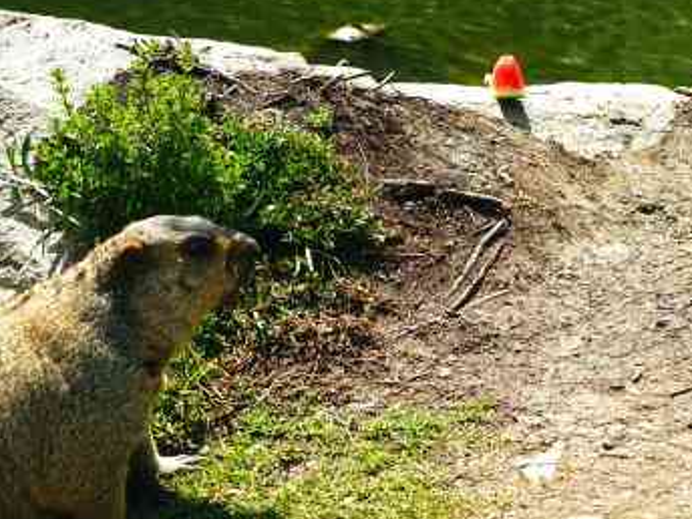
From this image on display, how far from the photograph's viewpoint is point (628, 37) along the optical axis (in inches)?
521

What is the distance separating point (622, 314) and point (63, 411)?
2633mm

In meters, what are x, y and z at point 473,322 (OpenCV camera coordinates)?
(0.57, 0.28, 6.45)

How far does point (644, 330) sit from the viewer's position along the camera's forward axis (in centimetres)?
624

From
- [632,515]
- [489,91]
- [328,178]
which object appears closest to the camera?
[632,515]

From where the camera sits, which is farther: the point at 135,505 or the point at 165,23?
the point at 165,23

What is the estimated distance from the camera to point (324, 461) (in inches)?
222

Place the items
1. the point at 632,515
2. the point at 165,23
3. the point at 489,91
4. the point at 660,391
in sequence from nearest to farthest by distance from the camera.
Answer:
the point at 632,515 → the point at 660,391 → the point at 489,91 → the point at 165,23

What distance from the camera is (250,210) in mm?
6560

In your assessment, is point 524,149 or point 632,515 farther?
point 524,149

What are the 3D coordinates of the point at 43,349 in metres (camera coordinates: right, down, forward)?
(-1.08, 0.32, 5.10)

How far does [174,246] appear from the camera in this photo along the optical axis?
16.5 ft

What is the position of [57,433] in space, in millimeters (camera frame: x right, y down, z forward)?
(-1003, 604, 4984)

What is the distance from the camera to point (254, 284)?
6.56 metres

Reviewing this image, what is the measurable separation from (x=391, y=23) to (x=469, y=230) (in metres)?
6.70

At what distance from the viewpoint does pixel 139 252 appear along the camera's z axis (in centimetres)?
503

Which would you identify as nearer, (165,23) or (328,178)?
(328,178)

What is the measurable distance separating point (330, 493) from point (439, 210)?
2072mm

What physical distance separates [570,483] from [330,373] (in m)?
1.38

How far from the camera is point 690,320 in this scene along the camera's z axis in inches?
246

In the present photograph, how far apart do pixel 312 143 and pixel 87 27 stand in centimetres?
156

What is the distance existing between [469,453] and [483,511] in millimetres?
471

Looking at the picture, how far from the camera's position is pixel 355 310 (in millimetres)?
6524
